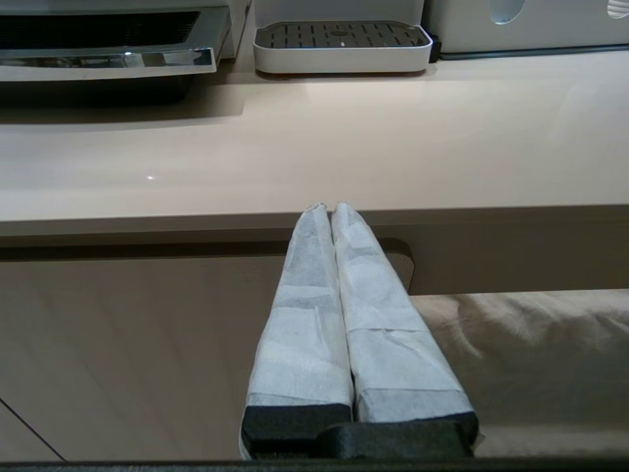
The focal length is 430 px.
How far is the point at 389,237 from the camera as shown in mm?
319

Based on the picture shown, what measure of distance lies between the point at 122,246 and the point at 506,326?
0.551 meters

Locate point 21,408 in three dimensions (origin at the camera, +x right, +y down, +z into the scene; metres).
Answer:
(-0.323, 0.190, 0.446)

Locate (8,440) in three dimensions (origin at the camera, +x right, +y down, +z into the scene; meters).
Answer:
(-0.382, 0.256, 0.504)

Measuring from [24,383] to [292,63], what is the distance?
1.411ft

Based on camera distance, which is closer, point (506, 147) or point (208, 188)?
point (208, 188)

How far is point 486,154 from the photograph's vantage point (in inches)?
13.85

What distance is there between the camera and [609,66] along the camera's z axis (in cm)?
49.5

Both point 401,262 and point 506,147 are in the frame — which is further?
point 506,147

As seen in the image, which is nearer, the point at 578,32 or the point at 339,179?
the point at 339,179

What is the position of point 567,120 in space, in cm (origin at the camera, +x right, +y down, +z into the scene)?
(23.1, -10.5, 39.7)

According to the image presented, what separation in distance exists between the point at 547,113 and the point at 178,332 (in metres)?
0.395

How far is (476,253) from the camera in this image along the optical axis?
33.3 centimetres

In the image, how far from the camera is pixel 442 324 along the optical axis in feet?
2.025

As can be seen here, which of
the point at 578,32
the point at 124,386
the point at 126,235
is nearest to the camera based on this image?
the point at 126,235

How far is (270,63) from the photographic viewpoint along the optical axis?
44.6 centimetres

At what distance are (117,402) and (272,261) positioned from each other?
0.919 ft

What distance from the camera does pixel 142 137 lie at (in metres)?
0.361

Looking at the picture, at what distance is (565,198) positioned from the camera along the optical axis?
0.308 m

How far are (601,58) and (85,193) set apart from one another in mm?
577

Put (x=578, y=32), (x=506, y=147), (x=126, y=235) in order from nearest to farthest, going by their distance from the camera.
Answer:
1. (x=126, y=235)
2. (x=506, y=147)
3. (x=578, y=32)

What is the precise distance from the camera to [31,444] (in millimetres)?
514

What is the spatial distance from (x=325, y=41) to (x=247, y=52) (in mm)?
101
